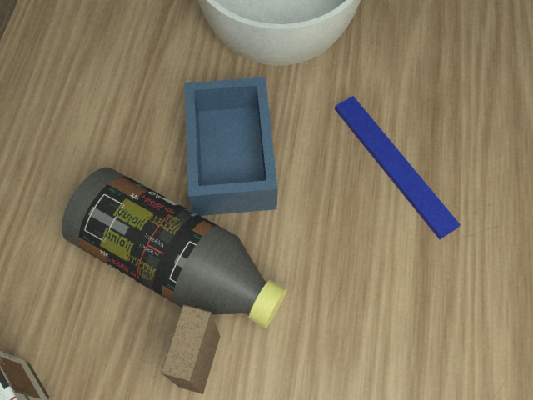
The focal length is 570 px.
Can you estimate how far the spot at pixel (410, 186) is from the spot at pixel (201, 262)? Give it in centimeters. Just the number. 18
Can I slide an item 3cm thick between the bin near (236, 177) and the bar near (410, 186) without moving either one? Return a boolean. true
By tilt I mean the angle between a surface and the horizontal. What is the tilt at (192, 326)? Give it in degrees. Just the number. 0
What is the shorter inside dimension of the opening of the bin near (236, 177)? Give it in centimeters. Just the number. 5
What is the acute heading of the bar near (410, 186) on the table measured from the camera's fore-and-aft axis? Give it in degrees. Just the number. 32
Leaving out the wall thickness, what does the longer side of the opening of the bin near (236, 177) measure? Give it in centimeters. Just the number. 8
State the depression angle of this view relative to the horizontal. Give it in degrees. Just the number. 66
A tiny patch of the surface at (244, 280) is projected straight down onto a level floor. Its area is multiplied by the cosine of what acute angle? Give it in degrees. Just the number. 31
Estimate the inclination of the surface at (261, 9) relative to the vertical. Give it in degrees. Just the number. 90
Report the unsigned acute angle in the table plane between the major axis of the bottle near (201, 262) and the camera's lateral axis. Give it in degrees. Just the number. 30
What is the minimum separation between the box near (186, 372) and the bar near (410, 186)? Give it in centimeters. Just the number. 18
